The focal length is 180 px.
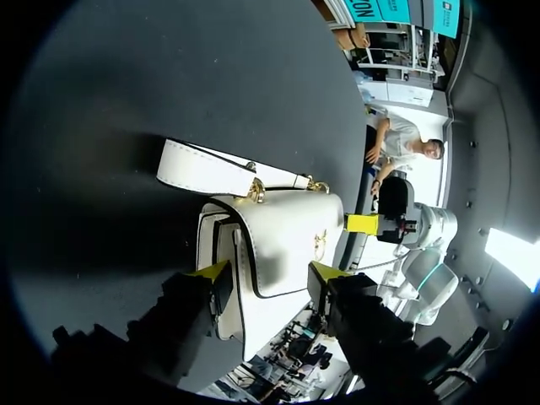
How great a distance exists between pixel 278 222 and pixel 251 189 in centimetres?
2.7

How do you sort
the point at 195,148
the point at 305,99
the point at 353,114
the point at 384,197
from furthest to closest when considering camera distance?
1. the point at 353,114
2. the point at 384,197
3. the point at 305,99
4. the point at 195,148

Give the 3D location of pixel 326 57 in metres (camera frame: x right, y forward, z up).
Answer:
(0.101, 0.233, 0.257)

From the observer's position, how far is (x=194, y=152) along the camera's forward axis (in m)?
0.063

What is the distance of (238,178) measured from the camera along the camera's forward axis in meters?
0.085

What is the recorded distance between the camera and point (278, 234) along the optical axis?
11.1cm

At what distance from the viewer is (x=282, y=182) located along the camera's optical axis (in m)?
0.190

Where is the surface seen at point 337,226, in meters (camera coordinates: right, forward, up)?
(0.085, 0.214, -0.033)

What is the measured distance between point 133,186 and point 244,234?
6.9cm

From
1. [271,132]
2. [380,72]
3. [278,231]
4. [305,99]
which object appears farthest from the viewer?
[380,72]

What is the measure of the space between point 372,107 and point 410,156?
341.8 centimetres

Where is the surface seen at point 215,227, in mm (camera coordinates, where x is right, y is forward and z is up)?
(-33, 104, -16)

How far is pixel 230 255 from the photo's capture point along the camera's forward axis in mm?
100

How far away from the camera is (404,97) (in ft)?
9.361

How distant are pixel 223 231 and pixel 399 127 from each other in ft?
5.223

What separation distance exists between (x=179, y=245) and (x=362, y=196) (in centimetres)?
107.4

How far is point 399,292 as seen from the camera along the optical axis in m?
0.941

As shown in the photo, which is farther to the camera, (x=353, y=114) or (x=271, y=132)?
(x=353, y=114)

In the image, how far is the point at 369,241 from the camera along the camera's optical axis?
4.162 meters

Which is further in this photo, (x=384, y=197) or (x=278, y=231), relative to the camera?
(x=384, y=197)

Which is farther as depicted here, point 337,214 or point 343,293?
point 337,214

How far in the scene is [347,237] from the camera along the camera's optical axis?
68.7cm

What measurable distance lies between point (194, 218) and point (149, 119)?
0.241 ft
